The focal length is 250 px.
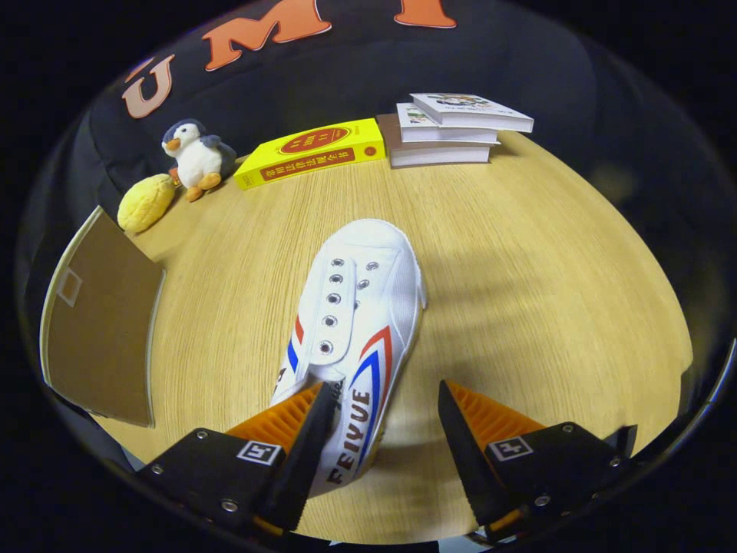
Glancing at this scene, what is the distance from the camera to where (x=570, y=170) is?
0.309 meters

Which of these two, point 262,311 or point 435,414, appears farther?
point 262,311

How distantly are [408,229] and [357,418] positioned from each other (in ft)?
0.694

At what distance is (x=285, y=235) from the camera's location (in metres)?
0.287

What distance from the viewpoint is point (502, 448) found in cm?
5.8

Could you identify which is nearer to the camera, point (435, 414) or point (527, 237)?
point (435, 414)

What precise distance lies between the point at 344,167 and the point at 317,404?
1.233 feet

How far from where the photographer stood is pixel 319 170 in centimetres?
37.3

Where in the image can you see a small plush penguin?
(196, 157)

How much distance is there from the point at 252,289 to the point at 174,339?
12.8 centimetres

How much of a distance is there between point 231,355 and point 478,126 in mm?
439

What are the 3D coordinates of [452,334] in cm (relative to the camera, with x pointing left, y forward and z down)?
(-6.6, 18.5, 5.2)

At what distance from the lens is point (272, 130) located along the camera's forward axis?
566 mm

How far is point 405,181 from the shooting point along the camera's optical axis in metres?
0.318

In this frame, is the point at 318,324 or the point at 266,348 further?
the point at 266,348

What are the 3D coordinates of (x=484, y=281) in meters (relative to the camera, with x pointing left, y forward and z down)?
(-0.104, 0.209, 0.004)

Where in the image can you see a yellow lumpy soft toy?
[145, 201]

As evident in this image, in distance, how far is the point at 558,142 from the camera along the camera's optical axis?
416mm

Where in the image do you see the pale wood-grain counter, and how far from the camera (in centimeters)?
[534, 307], 18.4 centimeters

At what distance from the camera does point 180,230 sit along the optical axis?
0.359m
